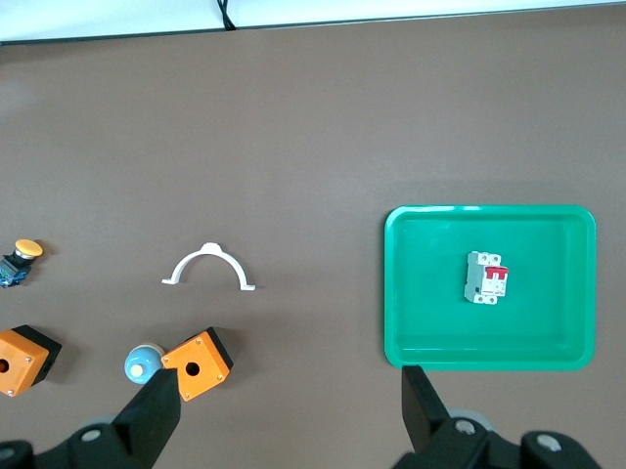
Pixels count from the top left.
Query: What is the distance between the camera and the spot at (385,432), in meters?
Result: Around 0.630 meters.
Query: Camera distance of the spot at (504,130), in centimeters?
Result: Around 61.4 centimeters.
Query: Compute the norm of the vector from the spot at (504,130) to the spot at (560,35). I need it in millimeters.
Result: Around 177 millimeters.
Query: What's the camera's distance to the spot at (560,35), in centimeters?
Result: Around 60.8 centimeters.
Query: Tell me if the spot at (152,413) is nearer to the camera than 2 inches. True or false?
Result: False.
